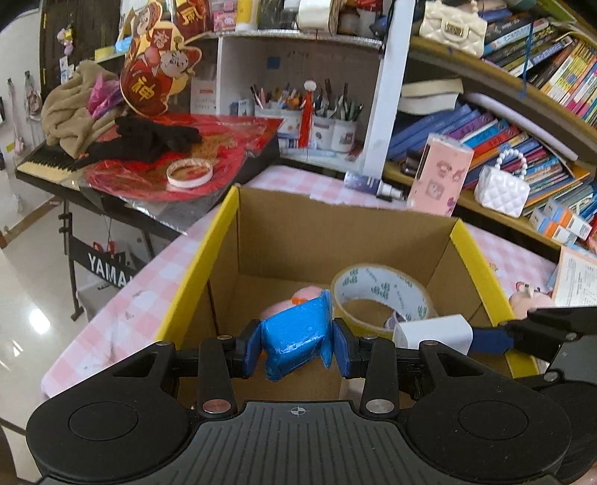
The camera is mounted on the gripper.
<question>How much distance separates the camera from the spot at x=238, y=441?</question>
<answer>4.8 centimetres</answer>
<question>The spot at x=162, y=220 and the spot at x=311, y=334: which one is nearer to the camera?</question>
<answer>the spot at x=311, y=334</answer>
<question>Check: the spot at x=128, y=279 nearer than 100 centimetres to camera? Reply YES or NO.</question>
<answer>YES</answer>
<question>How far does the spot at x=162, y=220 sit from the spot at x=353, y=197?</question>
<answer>33.8 centimetres</answer>
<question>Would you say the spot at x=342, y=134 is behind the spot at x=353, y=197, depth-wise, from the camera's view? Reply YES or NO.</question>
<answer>YES</answer>
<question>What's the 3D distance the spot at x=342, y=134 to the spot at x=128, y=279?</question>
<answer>79.5 centimetres</answer>
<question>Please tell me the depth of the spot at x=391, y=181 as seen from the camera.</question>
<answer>55.4 centimetres</answer>
